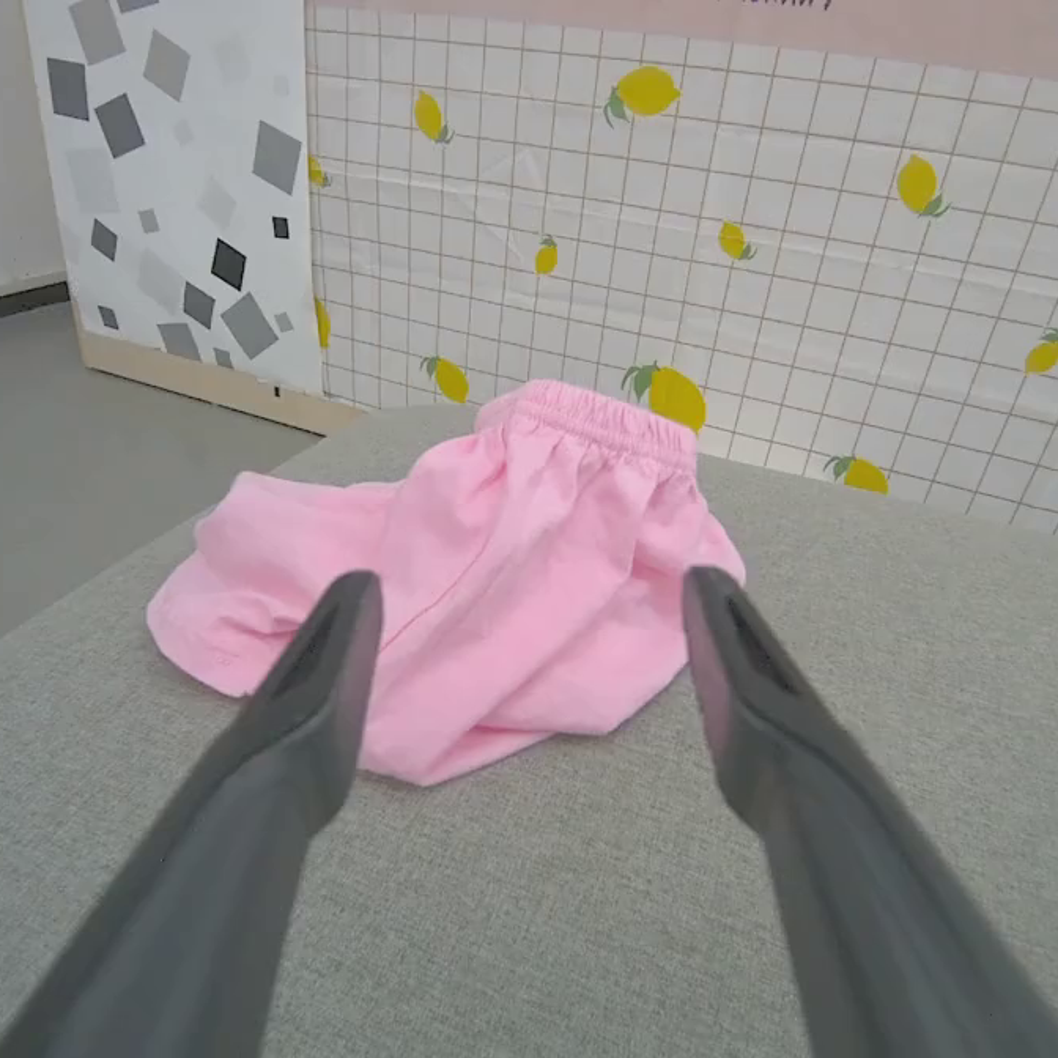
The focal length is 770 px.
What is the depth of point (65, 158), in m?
1.232
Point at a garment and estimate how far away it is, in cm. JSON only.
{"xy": [509, 551], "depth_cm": 25.9}
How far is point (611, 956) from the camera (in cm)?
21.8
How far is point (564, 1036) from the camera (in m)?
0.201
